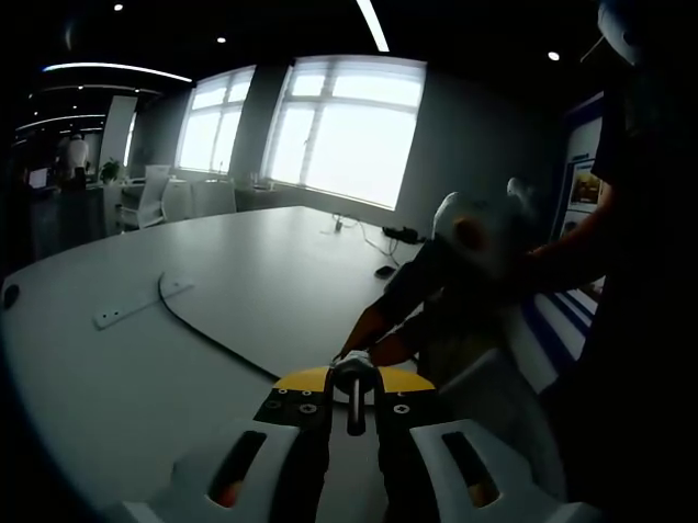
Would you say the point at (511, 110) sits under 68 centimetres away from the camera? no
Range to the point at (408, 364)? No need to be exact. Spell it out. forty-three centimetres
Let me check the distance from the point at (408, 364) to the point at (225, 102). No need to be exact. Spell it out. four hundred twenty-six centimetres
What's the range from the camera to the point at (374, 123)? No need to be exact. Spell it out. two hundred seventeen centimetres
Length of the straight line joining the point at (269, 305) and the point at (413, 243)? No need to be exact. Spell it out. one hundred thirty-two centimetres
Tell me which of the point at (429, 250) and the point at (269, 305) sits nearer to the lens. the point at (429, 250)
